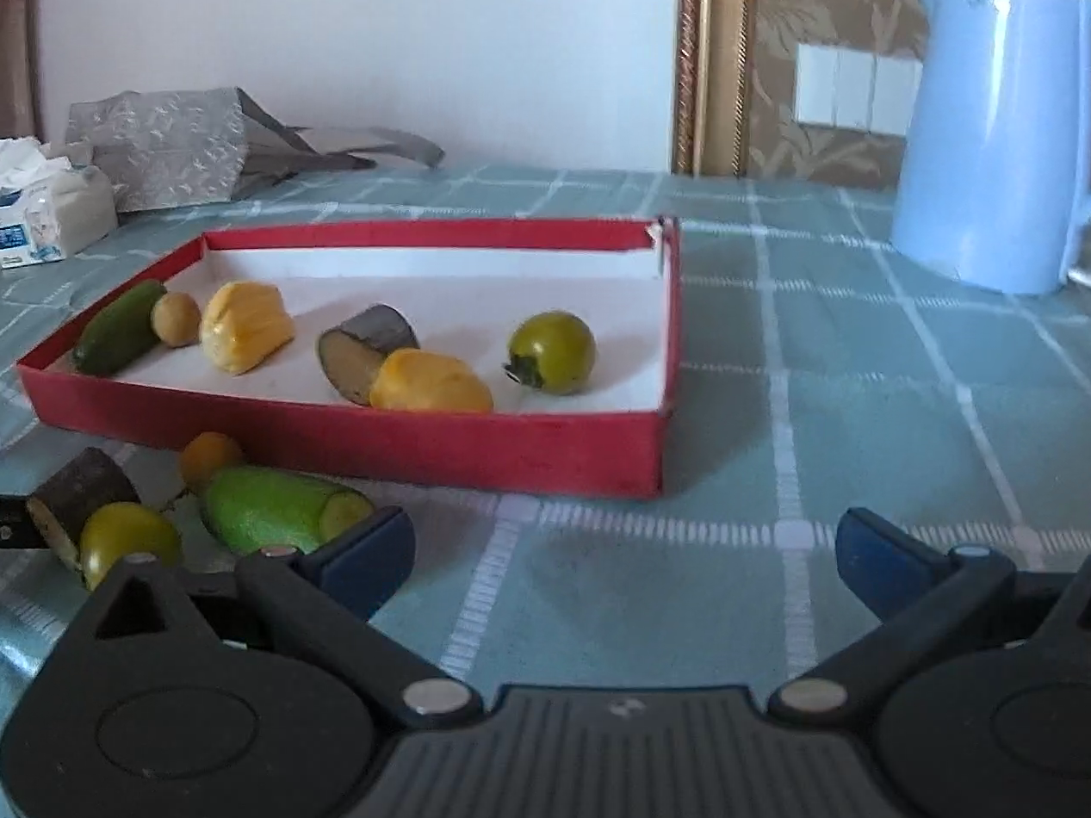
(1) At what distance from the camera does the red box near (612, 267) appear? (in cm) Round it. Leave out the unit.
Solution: 37
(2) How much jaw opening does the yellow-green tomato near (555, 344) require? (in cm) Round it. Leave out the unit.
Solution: 3
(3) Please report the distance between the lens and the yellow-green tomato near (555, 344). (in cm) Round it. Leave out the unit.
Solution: 25
